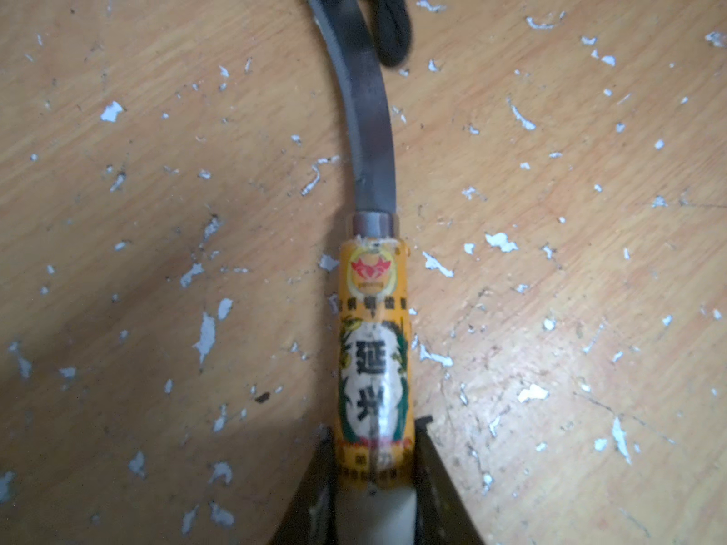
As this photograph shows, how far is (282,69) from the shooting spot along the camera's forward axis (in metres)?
0.11

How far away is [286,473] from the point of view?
0.10 metres

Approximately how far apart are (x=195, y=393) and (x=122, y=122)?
0.298 ft

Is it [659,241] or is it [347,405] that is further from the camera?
[659,241]

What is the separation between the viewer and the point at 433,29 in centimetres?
11.5

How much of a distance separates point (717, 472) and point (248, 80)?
0.672 feet

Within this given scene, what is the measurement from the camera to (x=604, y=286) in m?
0.10

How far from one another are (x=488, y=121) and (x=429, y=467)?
10.7cm

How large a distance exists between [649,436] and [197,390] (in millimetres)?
150

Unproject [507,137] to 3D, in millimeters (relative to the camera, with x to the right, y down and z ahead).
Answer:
(52, -46, 111)

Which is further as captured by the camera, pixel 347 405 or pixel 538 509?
pixel 538 509

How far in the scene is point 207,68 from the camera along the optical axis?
0.364ft

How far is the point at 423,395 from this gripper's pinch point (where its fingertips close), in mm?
23

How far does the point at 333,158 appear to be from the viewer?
10.8 cm

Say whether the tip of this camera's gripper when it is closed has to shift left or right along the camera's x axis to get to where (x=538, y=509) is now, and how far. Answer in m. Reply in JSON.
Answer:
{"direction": "right", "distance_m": 0.054}

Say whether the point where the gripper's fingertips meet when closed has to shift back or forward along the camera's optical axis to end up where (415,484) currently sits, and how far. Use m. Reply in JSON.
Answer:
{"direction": "back", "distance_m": 0.021}

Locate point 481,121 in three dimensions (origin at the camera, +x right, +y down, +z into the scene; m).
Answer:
(0.043, -0.051, 0.111)

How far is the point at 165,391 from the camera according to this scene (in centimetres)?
9.8

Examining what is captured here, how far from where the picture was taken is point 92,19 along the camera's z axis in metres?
0.11

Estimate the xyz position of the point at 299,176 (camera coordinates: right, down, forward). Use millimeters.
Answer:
(-22, -31, 107)

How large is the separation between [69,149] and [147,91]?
3.2 cm

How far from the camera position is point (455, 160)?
0.11 meters

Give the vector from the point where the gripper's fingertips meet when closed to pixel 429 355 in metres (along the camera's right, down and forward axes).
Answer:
(0.020, -0.026, 0.006)

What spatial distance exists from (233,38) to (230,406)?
0.394ft
